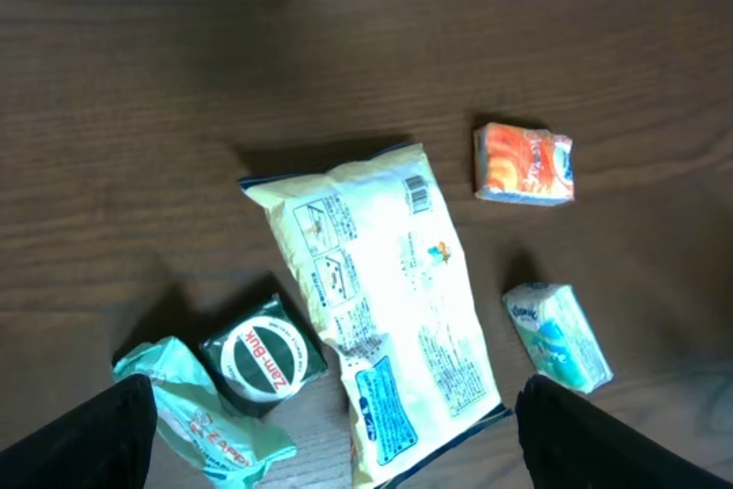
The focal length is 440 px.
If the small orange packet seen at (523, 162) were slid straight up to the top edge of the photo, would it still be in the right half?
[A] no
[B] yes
B
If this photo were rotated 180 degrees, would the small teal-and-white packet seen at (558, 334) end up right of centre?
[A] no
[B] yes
A
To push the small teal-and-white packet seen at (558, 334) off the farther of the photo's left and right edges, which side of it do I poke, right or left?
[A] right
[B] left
A
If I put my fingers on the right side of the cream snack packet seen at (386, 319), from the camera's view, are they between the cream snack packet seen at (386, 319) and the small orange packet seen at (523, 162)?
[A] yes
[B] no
A
